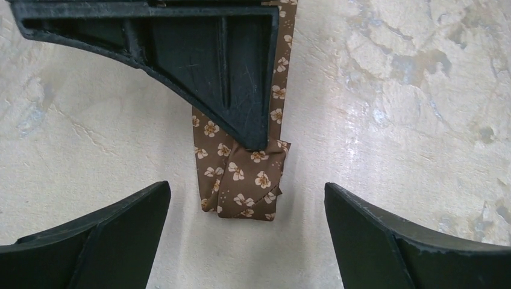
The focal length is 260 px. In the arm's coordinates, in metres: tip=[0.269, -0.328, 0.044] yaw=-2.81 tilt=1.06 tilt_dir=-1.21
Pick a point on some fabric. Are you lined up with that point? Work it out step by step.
Fabric: pixel (240, 173)
Going straight down, the gripper lands at: (247, 189)
Gap right in the image ≈ -0.004 m
Gap up in the image ≈ 0.009 m
Image right, in the arm's axes = (cos(yaw), sin(yaw)) = (cos(-2.81), sin(-2.81)) = (-0.946, -0.326)
Image up, in the arm's axes = (-sin(yaw), cos(yaw)) = (0.326, -0.946)
Move = gap right × image right + gap up × image up = -0.004 × (-0.946, -0.326) + 0.009 × (0.326, -0.946) = (0.007, -0.007) m
New position = tip + move = (0.269, -0.328) + (0.007, -0.007) = (0.276, -0.335) m
Length of the move = √(0.007² + (-0.007)²) = 0.010 m
Lined up (within 0.02 m)? 0.010 < 0.02, so yes
